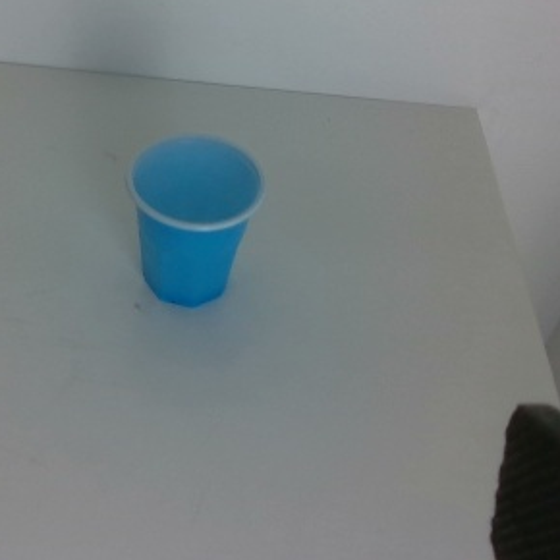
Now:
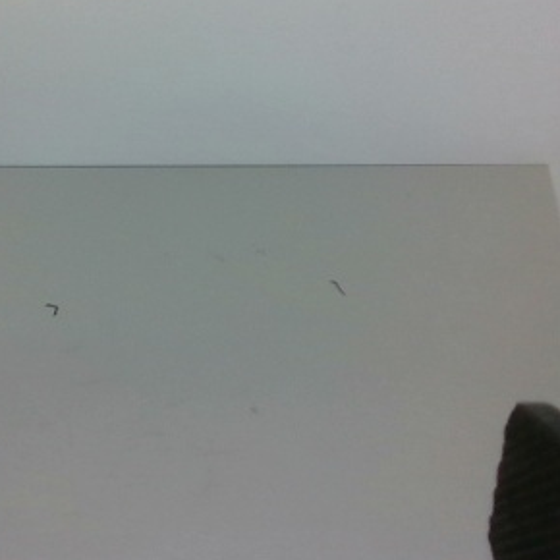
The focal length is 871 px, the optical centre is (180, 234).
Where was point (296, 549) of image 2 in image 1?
[163, 450]
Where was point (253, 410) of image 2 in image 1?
[130, 303]
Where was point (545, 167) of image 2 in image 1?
[474, 109]
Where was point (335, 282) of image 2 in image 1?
hidden
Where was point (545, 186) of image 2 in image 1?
[473, 125]
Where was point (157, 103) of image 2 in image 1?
out of view
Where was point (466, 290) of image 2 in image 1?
[384, 209]
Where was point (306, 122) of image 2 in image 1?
[222, 22]
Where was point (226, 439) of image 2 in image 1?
[93, 330]
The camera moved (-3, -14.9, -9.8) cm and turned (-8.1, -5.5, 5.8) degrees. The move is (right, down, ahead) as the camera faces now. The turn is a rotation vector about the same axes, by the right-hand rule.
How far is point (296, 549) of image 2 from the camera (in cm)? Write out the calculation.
In image 1: (163, 450)
Lens distortion: small
Corrected for the turn = (163, 450) rotated by (8.1, 5.5, -5.8) degrees = (261, 320)
Parallax in y = 320 − 549 = -229 px
Pixels from centre = 320 − 234 = 86 px
Depth = (focal length × move down − pixels from centre × move ahead) / parallax = (871 × (-14.9) − 86 × (-9.8)) / (-229) = (-12977.9 − (-842.8)) / (-229) = -12135.1 / (-229) = 53.0 cm
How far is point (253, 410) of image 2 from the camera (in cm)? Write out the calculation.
In image 1: (130, 303)
Lens distortion: small
Corrected for the turn = (130, 303) rotated by (8.1, 5.5, -5.8) degrees = (215, 180)
Parallax in y = 180 − 410 = -230 px
Pixels from centre = 180 − 234 = -54 px
Depth = (focal length × move down − pixels from centre × move ahead) / parallax = (871 × (-14.9) − (-54) × (-9.8)) / (-230) = (-12977.9 − 529.2) / (-230) = -13507.1 / (-230) = 58.7 cm
